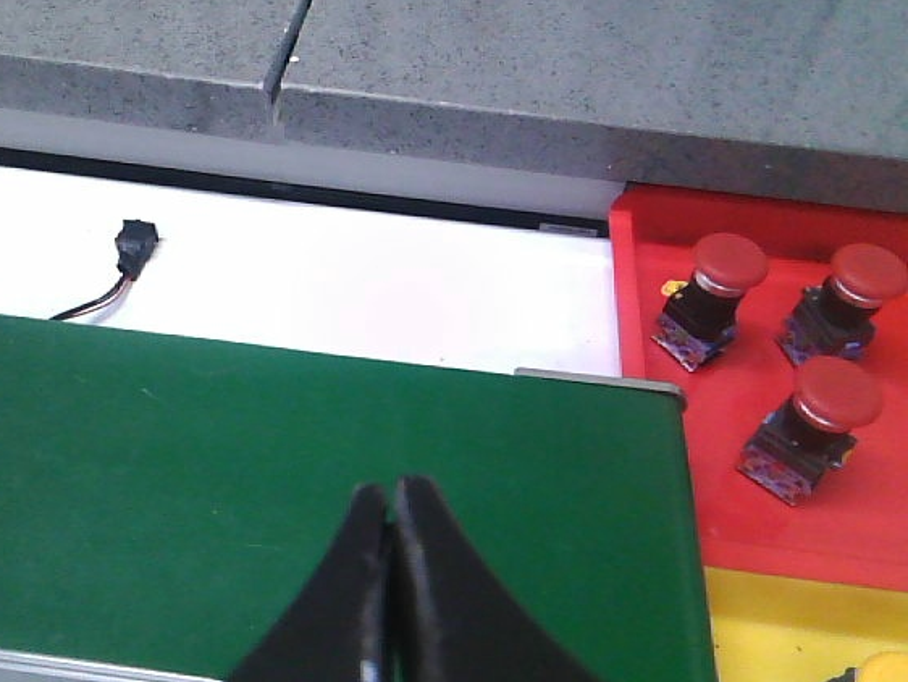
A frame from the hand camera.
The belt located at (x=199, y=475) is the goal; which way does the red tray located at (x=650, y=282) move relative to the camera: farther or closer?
closer
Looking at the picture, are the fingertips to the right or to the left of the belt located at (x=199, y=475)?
right
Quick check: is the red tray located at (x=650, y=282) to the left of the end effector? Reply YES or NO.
NO
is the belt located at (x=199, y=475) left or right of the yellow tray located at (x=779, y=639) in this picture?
left
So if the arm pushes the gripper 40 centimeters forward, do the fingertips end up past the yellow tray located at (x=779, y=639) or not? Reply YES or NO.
YES
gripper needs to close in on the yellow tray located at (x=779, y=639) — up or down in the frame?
down
